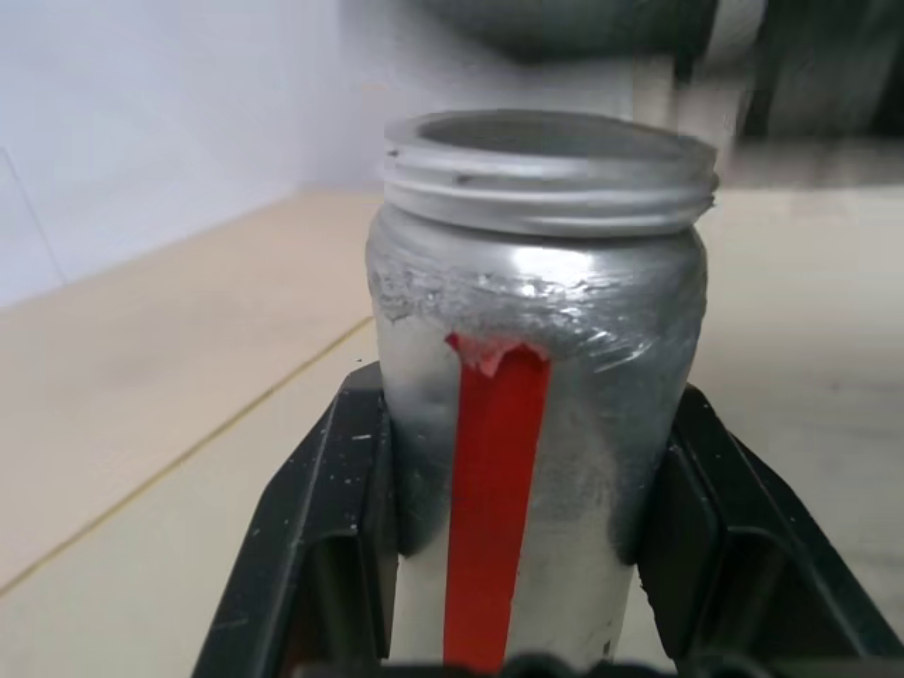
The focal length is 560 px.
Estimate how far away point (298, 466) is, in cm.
6.6
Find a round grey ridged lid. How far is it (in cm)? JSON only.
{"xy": [531, 173], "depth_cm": 5.3}
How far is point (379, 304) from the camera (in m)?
0.07
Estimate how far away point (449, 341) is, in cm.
6.0
